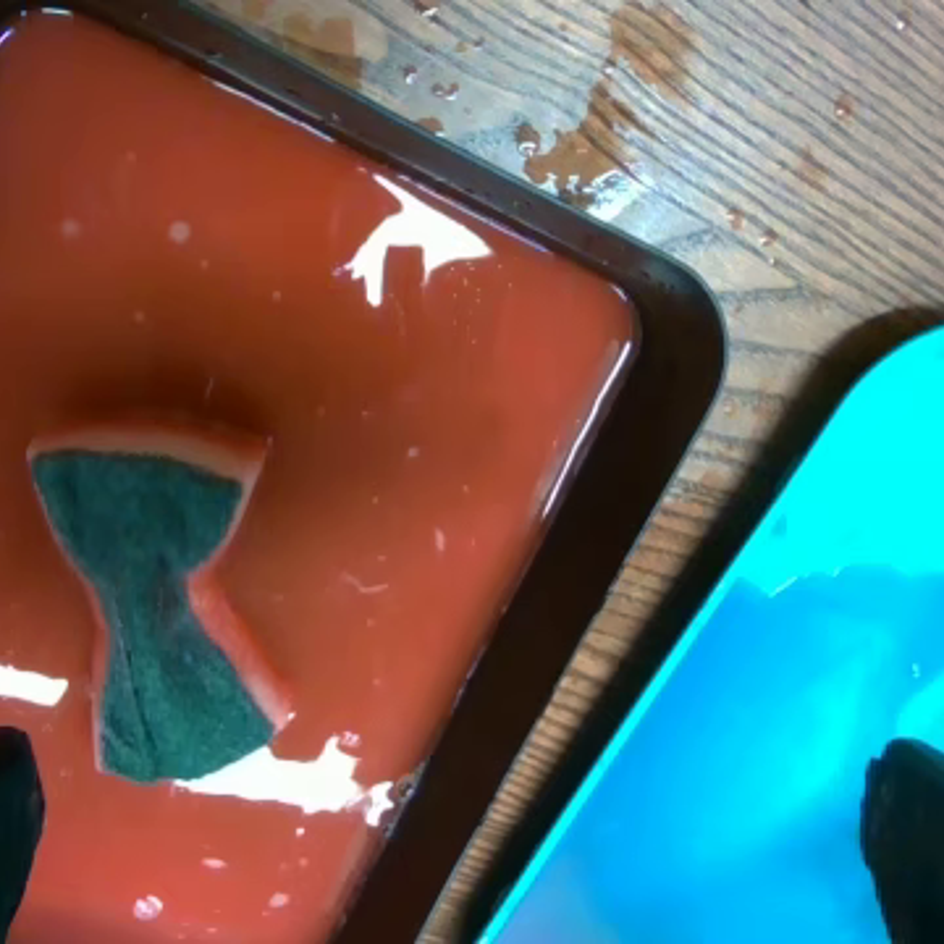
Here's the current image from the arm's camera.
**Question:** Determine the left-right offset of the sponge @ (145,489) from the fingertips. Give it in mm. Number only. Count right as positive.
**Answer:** -69

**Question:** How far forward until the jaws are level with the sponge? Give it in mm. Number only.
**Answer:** 101

